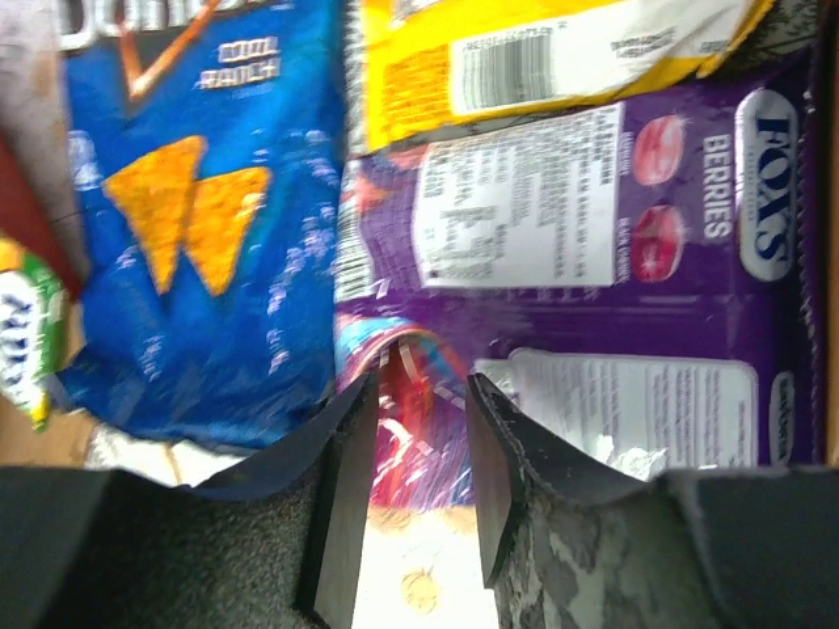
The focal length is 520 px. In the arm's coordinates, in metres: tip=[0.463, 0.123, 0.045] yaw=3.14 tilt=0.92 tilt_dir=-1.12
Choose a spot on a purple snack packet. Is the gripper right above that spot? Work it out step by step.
Purple snack packet: pixel (598, 256)
Going straight down, the gripper lands at: (449, 375)
Offset right in the picture ~ 0.047 m
Offset up in the picture ~ 0.036 m
Picture right, in the arm's axes = (cos(yaw), sin(yaw)) = (cos(3.14), sin(3.14)) = (-1.000, 0.002)
Picture up, in the arm's axes = (-sin(yaw), cos(yaw)) = (-0.002, -1.000)
Move = offset right * picture right + offset up * picture up = 0.047 * (-1.000, 0.002) + 0.036 * (-0.002, -1.000) = (-0.047, -0.036) m
Goal = tip + move = (0.463, 0.123) + (-0.047, -0.036) = (0.416, 0.087) m
Distance to move = sqrt((-0.047)**2 + (-0.036)**2) = 0.059 m
Lined up (within 0.02 m)? 0.059 >= 0.02, so no
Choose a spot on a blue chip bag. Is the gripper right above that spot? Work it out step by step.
Blue chip bag: pixel (207, 104)
Going straight down, the gripper lands at: (449, 375)
Offset right in the picture ~ -0.111 m
Offset up in the picture ~ 0.104 m
Picture right, in the arm's axes = (cos(yaw), sin(yaw)) = (cos(3.14), sin(3.14)) = (-1.000, 0.002)
Picture up, in the arm's axes = (-sin(yaw), cos(yaw)) = (-0.002, -1.000)
Move = offset right * picture right + offset up * picture up = -0.111 * (-1.000, 0.002) + 0.104 * (-0.002, -1.000) = (0.111, -0.104) m
Goal = tip + move = (0.463, 0.123) + (0.111, -0.104) = (0.574, 0.019) m
Distance to move = sqrt(0.111**2 + (-0.104)**2) = 0.152 m
Lined up (within 0.02 m)? 0.152 >= 0.02, so no
